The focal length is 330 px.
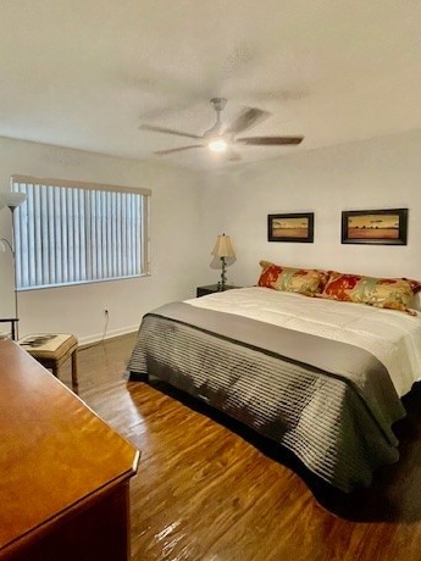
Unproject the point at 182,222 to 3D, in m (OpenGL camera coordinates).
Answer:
(-0.45, 0.92, -5.10)

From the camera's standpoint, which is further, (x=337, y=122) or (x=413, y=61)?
(x=337, y=122)

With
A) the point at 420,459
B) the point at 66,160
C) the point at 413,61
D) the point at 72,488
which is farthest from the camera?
the point at 66,160

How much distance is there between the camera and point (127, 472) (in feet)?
2.93

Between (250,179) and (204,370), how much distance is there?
10.0 ft

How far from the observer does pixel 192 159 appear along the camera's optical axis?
14.1ft

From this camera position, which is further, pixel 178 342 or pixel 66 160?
pixel 66 160

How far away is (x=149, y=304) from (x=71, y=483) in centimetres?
405

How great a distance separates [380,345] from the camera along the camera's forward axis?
7.58 ft

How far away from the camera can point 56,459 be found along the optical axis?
0.93m

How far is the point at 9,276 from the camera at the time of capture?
3.37m

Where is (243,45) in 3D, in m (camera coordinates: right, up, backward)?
(0.17, 1.24, -1.66)

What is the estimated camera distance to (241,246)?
4939 millimetres

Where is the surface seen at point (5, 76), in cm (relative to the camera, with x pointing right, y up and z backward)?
(-131, 130, -192)

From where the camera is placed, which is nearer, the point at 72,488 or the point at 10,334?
the point at 72,488

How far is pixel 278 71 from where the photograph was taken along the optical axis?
1.95 metres

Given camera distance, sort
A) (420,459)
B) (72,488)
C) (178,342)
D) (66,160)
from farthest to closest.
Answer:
1. (66,160)
2. (178,342)
3. (420,459)
4. (72,488)

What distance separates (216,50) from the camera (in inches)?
66.7

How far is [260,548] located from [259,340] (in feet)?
3.64

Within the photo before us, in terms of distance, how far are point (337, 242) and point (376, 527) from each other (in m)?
2.85

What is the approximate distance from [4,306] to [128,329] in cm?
164

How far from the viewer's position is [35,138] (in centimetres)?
322

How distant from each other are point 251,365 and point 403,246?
2.25 meters
